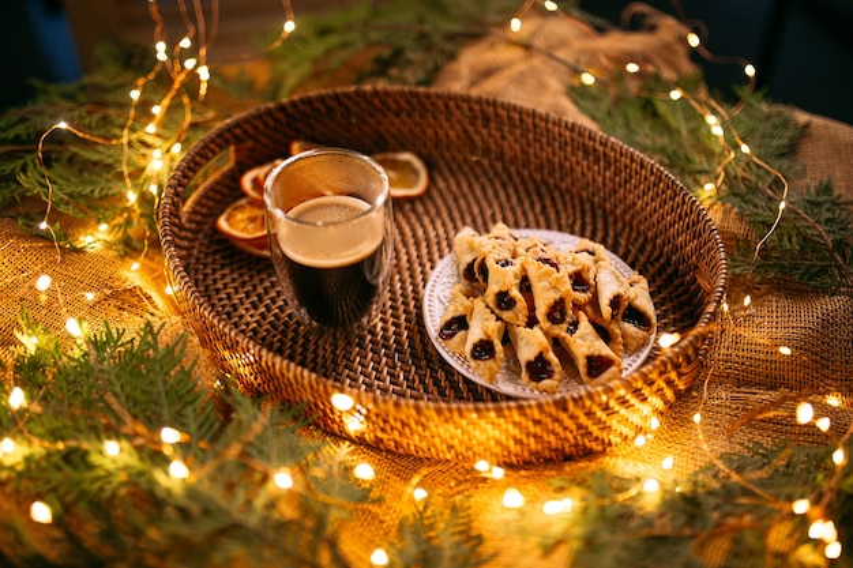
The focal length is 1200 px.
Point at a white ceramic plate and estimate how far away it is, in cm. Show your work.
Position in the image: (511, 365)
Opposite edges: (424, 308), (650, 352)
Size in pixels = √((650 − 424)² + (352 − 308)²) = 230 px
Physical size ≈ 15.3 cm
Depth = focal length × physical size / size in pixels = 1200 × 15.3 / 230 = 79.8 cm
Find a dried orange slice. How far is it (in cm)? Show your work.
Position in the image: (244, 226)
Opposite edges: (230, 204), (263, 255)
Size in pixels = √((263 − 230)² + (255 − 204)²) = 61 px
Physical size ≈ 4.3 cm
Depth = focal length × physical size / size in pixels = 1200 × 4.3 / 61 = 84.6 cm
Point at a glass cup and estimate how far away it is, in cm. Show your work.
Position in the image: (330, 234)
Opposite edges: (322, 149), (339, 328)
Size in pixels = √((339 − 322)² + (328 − 149)²) = 180 px
Physical size ≈ 11.7 cm
Depth = focal length × physical size / size in pixels = 1200 × 11.7 / 180 = 78.0 cm
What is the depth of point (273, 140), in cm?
91.0
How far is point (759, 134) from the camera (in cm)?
94.1
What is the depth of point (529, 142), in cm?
90.4
